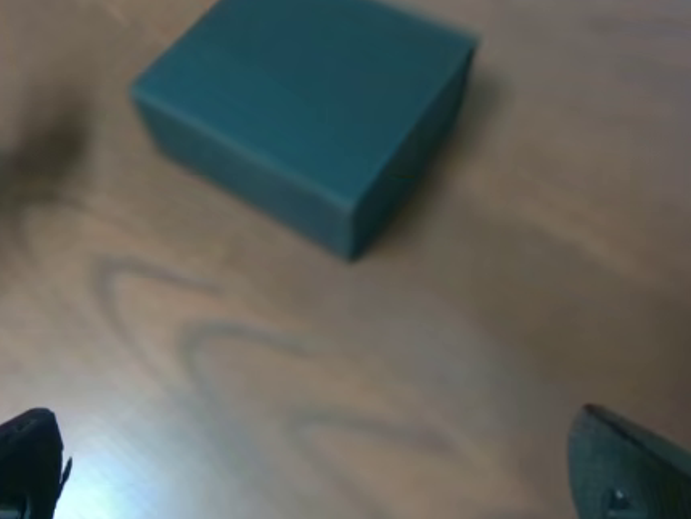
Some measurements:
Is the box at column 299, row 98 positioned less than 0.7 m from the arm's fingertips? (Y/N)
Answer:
Y
